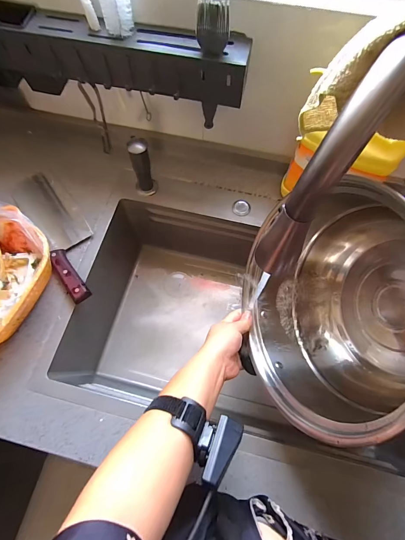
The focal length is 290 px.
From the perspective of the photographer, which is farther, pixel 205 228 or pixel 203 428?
pixel 205 228

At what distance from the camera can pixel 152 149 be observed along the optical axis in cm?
62.2

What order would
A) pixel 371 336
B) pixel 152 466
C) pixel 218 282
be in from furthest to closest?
pixel 218 282, pixel 371 336, pixel 152 466

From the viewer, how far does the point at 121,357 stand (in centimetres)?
67.6

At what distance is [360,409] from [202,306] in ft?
1.304

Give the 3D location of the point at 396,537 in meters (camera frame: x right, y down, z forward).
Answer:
(0.257, 0.353, 0.393)

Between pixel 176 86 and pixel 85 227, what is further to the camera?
pixel 85 227

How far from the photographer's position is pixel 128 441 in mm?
297

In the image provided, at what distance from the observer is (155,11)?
0.394 metres

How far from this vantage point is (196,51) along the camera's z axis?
39.2cm

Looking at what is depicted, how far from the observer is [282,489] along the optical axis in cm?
41.7

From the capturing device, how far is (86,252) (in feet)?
1.803

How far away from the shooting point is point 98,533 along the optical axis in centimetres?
23.3

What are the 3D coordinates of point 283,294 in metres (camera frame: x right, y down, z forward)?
(0.139, 0.042, 0.496)

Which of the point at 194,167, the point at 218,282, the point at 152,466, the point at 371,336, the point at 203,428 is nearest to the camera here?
the point at 152,466

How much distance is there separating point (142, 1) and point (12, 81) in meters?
0.337

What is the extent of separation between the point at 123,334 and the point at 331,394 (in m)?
0.464

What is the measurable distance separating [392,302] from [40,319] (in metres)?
0.564

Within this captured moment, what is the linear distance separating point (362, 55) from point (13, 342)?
0.586 metres

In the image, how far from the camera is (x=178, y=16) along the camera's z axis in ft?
1.302

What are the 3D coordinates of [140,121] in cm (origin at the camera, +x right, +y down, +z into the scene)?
(-13.1, -31.7, 60.0)

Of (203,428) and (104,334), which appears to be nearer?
(203,428)

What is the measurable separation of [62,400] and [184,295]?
1.144 ft
